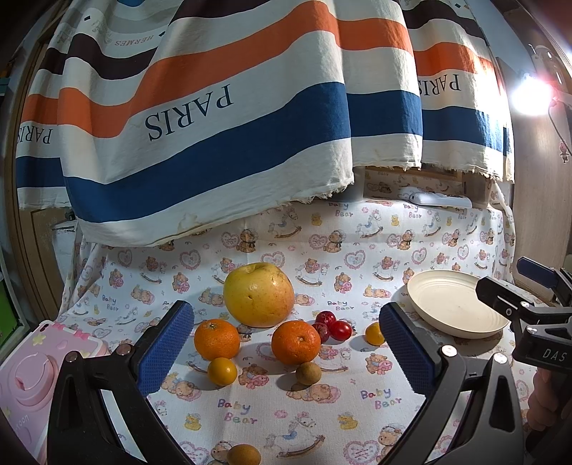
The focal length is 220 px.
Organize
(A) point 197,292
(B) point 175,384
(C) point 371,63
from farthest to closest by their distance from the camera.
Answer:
(A) point 197,292, (C) point 371,63, (B) point 175,384

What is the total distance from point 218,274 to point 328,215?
0.192 metres

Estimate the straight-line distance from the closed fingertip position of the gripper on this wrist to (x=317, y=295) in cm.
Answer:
21.6

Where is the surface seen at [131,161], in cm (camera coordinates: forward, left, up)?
(22.6, 20.4, 10.2)

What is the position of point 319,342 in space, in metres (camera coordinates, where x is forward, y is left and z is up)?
(0.202, -0.035, -0.105)

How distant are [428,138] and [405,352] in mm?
425

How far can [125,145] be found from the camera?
0.707 ft

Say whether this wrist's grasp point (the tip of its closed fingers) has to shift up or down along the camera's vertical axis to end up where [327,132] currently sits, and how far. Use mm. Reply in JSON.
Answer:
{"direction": "up", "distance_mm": 138}

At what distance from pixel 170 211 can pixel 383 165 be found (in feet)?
0.938

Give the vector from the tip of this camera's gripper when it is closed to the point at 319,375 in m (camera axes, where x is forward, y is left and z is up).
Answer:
(0.042, -0.033, -0.091)

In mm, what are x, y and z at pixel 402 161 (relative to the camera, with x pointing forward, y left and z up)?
(248, -156, 103)

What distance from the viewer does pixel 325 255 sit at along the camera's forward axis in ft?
1.108

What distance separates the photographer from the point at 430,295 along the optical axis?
29.6 centimetres

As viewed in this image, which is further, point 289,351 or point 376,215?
point 376,215

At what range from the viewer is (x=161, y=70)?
0.184 metres

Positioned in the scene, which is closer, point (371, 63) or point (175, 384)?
point (175, 384)

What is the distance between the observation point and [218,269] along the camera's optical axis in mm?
330

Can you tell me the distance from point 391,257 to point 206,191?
0.998 ft

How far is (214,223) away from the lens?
0.823 ft

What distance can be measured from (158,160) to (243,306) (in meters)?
0.215

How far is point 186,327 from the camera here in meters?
0.096

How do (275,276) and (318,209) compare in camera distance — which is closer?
(275,276)

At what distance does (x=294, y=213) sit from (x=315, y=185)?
0.363 feet

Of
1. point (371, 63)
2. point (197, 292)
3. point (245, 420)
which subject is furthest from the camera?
point (197, 292)

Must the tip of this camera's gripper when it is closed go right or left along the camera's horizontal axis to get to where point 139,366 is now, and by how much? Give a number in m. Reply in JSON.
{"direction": "left", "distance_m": 0.050}

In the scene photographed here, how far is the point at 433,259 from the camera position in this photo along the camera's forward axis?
1.153ft

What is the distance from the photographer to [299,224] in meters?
0.316
